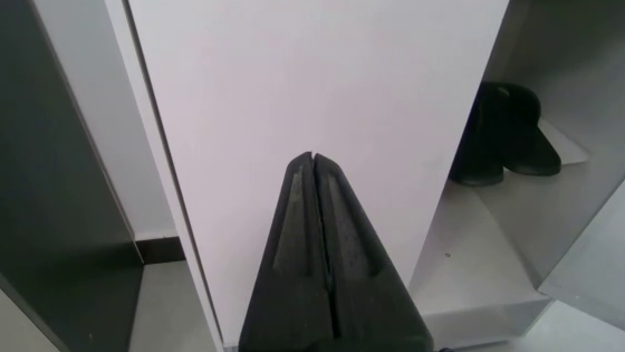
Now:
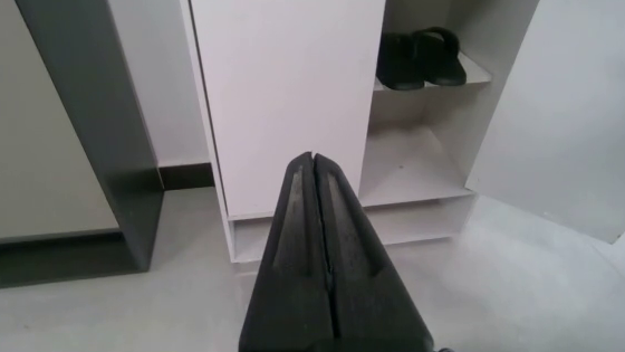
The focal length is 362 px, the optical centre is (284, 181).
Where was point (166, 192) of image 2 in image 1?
[147, 267]
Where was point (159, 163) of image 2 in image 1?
[135, 236]
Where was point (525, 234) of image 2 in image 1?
[602, 332]
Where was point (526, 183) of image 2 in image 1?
out of view
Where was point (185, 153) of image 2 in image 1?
[169, 224]
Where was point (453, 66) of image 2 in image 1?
[538, 144]
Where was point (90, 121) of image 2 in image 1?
[18, 237]
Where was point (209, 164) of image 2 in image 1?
hidden
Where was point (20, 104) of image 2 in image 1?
out of view
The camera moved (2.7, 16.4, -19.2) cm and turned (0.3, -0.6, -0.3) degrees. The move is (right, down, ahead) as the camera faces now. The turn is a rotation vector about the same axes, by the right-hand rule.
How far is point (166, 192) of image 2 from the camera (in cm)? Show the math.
Same point in image 1: (147, 267)
Lens distortion: small
Corrected for the turn = (147, 267) rotated by (-0.3, 0.6, 0.3) degrees = (151, 268)
Disparity in y = 268 - 192 = 76 px
Pixels from centre = 268 - 181 = 87 px
Depth = (focal length * move down - pixels from centre * move ahead) / disparity = (362 * 16.4 - 87 * (-19.2)) / 76 = (5936.8 - (-1670.4)) / 76 = 7607.2 / 76 = 100.1 cm
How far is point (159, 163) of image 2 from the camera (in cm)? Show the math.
Same point in image 1: (135, 236)
Lens distortion: small
Corrected for the turn = (135, 236) rotated by (-0.3, 0.6, 0.3) degrees = (139, 237)
Disparity in y = 237 - 163 = 74 px
Pixels from centre = 237 - 181 = 56 px
Depth = (focal length * move down - pixels from centre * move ahead) / disparity = (362 * 16.4 - 56 * (-19.2)) / 74 = (5936.8 - (-1075.2)) / 74 = 7012 / 74 = 94.8 cm
